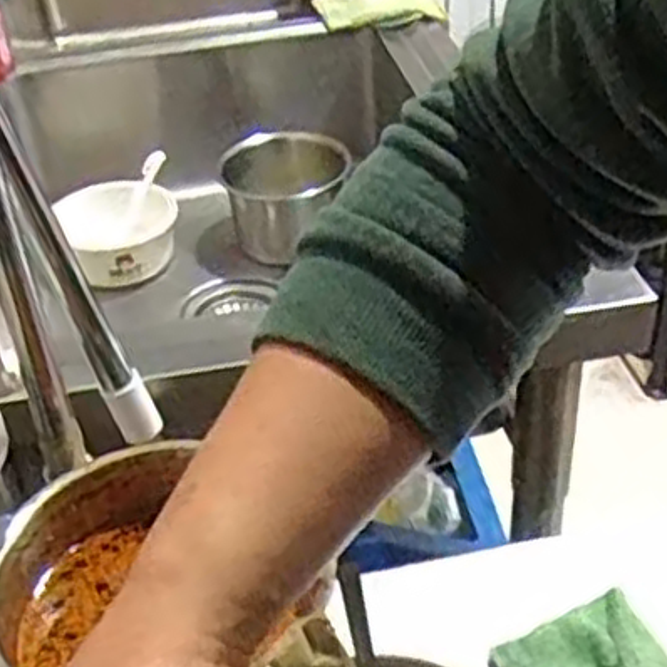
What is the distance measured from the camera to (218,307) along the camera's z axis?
1.075 metres

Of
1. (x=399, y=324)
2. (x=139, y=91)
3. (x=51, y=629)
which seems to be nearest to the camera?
(x=399, y=324)

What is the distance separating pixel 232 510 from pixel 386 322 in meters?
0.088

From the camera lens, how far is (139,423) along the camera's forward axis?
0.665m

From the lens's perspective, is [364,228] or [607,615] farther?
[607,615]

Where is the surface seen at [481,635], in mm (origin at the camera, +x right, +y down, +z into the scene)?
(250, 511, 1788)

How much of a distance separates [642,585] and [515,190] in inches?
63.74

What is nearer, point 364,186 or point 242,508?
point 242,508

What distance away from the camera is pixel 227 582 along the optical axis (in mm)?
342

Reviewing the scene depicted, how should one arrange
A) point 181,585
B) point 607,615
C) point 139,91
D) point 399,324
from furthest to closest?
point 139,91 → point 607,615 → point 399,324 → point 181,585

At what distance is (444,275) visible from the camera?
38.6cm

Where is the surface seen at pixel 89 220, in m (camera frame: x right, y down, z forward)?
(-0.259, -0.120, 1.100)

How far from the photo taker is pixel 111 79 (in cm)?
115.7

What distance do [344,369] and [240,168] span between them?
0.769 m

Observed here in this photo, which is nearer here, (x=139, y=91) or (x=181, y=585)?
(x=181, y=585)

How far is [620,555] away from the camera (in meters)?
1.858

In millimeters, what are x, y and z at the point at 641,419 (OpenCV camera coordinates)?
(549, 154, 1888)

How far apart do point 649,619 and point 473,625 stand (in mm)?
311

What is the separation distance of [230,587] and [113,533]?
273 millimetres

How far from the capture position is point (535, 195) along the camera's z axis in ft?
1.262

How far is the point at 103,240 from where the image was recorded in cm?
110.4

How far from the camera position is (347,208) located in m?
0.401

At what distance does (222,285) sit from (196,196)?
16.9 centimetres
